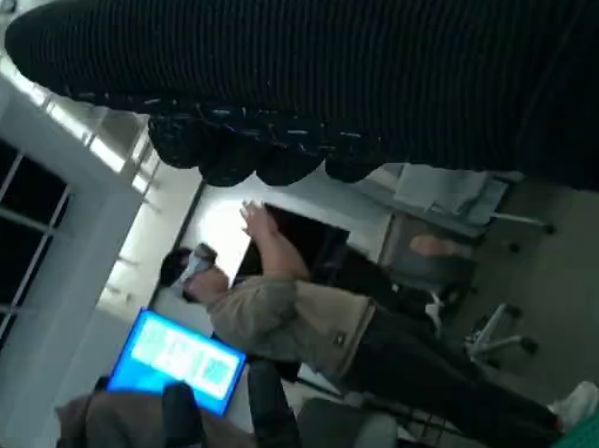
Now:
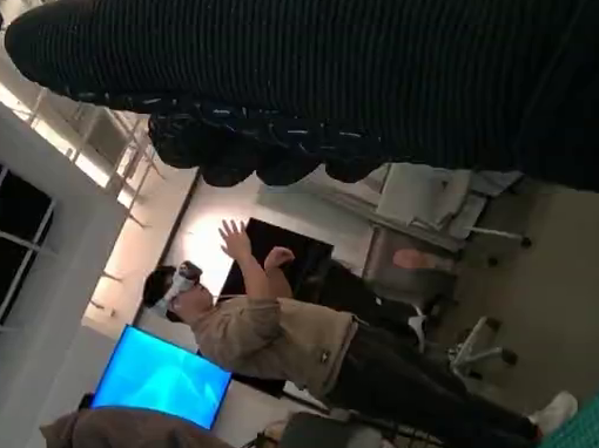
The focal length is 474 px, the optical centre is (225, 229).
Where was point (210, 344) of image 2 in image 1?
[225, 323]
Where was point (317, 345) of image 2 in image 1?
[333, 327]
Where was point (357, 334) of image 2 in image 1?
[374, 318]
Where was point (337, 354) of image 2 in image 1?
[353, 337]
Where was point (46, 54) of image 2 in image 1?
on the gripper
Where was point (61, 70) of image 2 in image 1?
on the gripper
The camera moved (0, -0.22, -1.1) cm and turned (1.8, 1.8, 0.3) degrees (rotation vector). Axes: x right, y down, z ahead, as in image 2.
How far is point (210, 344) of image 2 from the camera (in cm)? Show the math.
Same point in image 1: (225, 323)
Lens distortion: small
Corrected for the turn = (225, 323) rotated by (-1.8, -1.8, -0.3) degrees = (211, 339)
Disparity in y = 339 - 344 = -5 px, too small to triangulate
Estimated depth ~ 146.4 cm
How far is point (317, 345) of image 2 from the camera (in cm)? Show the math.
Same point in image 1: (333, 327)
Lens distortion: small
Corrected for the turn = (333, 327) rotated by (-1.8, -1.8, -0.3) degrees = (319, 341)
Disparity in y = 341 - 345 = -4 px, too small to triangulate
Estimated depth ~ 137.0 cm
